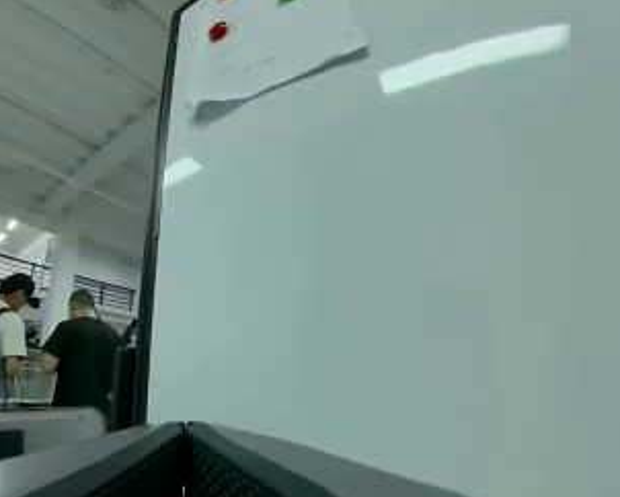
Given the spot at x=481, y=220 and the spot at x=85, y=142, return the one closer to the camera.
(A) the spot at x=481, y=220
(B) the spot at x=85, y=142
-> (A)
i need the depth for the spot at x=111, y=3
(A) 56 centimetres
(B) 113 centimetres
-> (B)
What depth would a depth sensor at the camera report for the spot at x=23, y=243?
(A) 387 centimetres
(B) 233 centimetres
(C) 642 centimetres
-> (B)
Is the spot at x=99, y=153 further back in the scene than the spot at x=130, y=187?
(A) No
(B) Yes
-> (A)
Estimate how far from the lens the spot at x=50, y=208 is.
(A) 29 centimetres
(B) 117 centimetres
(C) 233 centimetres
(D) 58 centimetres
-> (C)
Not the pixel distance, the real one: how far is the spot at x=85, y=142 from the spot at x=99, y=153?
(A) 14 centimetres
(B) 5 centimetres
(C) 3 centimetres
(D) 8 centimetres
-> (A)
